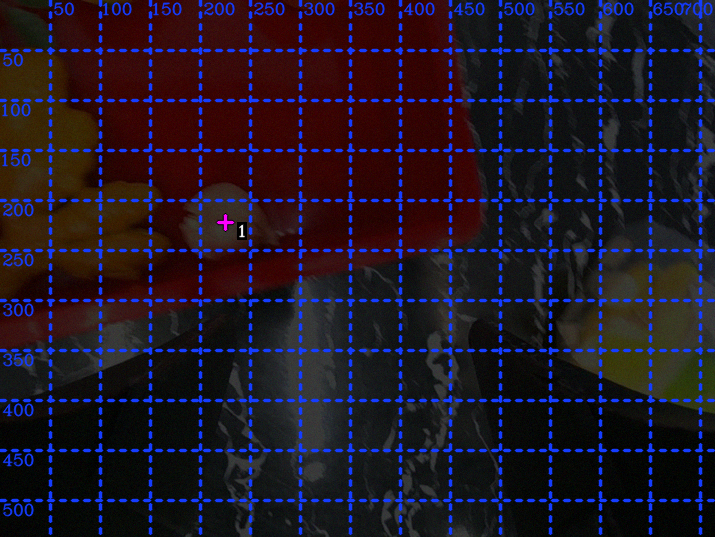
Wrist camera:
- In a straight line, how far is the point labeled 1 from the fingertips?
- 12.9 centimetres
